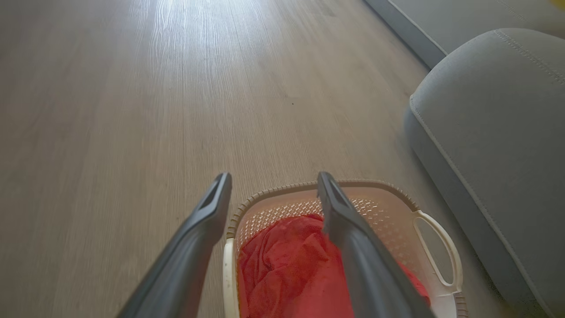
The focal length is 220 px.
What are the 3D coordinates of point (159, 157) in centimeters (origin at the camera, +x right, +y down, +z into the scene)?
(-25.7, 1.1, 45.5)

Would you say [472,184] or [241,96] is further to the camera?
[241,96]

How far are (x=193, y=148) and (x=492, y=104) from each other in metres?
0.609

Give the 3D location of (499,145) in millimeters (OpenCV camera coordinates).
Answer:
(403, -14, 378)

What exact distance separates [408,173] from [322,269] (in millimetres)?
423

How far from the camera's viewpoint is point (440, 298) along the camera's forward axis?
28.3 cm

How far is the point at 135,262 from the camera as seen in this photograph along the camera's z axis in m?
0.342

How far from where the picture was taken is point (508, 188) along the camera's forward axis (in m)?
0.368

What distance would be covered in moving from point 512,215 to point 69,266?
74.7cm

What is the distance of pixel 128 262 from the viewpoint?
1.115 ft

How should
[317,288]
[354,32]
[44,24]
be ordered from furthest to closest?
1. [354,32]
2. [44,24]
3. [317,288]

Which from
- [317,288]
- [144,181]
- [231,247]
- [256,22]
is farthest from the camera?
[256,22]

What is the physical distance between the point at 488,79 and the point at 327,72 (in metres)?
0.475

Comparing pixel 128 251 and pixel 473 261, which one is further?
pixel 473 261

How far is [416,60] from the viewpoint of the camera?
39.53 inches

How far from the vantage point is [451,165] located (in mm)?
458

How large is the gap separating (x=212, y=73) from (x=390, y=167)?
0.576 m

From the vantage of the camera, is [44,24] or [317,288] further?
[44,24]

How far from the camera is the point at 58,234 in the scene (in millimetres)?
339

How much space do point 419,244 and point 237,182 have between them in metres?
0.341

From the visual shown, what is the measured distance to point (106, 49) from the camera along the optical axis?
0.606 m

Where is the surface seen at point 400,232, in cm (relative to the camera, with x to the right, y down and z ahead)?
(19.7, 13.1, 35.0)

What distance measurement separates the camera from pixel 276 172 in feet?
1.626
